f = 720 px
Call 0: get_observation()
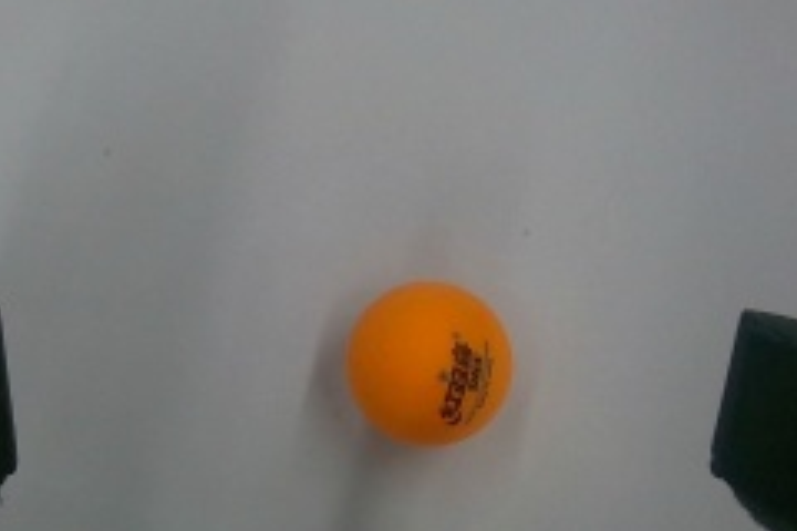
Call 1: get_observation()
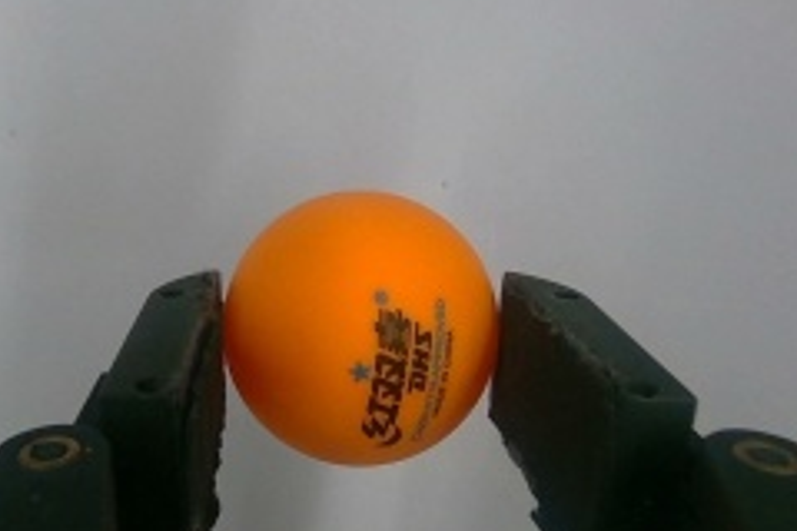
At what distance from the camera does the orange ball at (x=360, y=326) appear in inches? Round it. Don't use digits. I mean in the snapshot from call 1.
three inches
